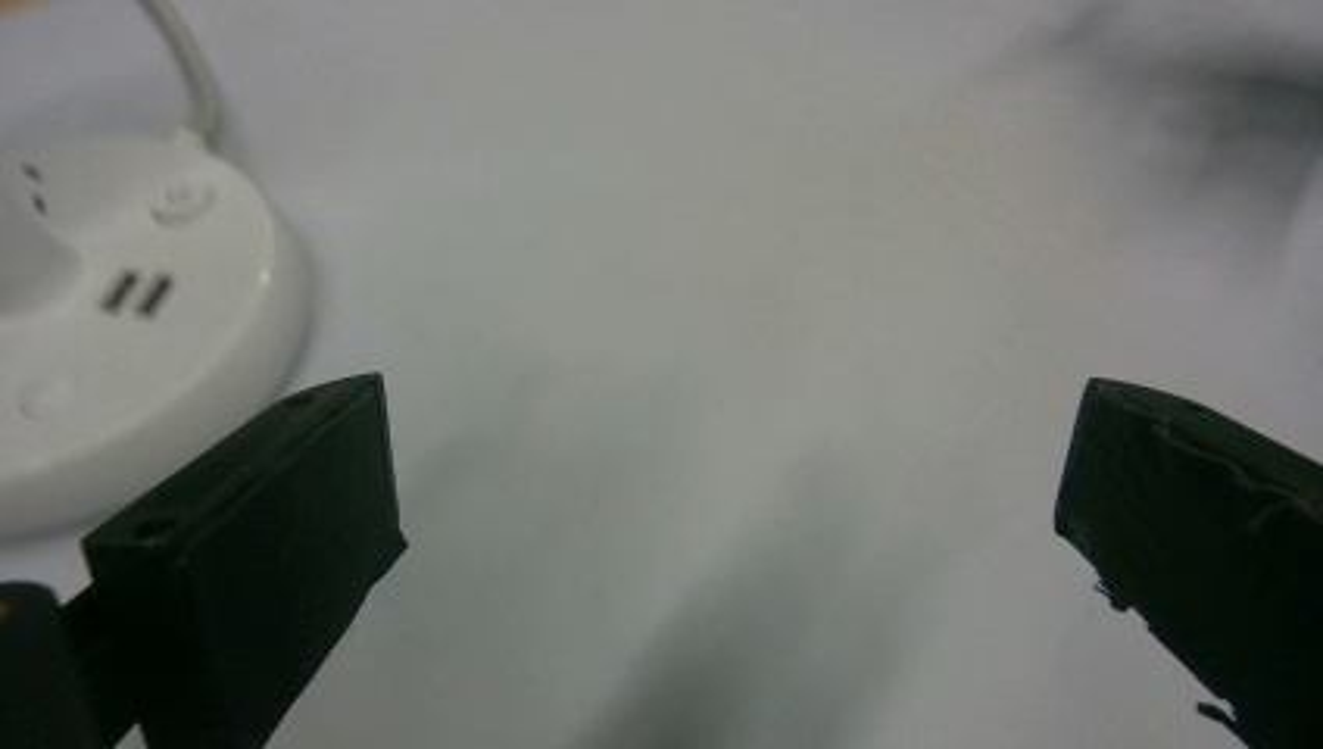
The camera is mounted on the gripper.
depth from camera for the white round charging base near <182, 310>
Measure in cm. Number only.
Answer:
16.8
